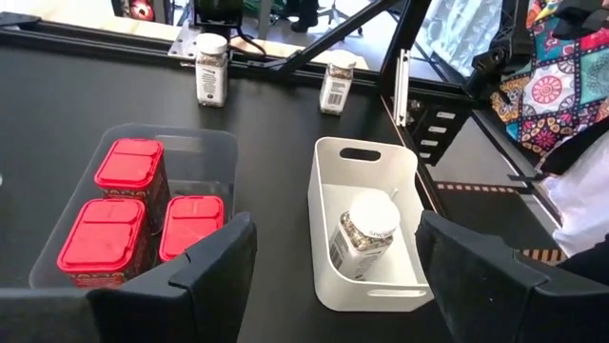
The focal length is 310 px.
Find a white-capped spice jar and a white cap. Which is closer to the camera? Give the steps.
White-capped spice jar: pixel (212, 43), depth ≈ 45.7 cm
White cap: pixel (373, 210), depth ≈ 29.2 cm
Compare the depths: 29.2 < 45.7
Answer: white cap
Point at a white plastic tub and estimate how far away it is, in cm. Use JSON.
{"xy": [394, 291], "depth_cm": 27.9}
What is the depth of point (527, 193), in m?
2.03
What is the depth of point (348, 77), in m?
0.54
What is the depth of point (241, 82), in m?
0.61
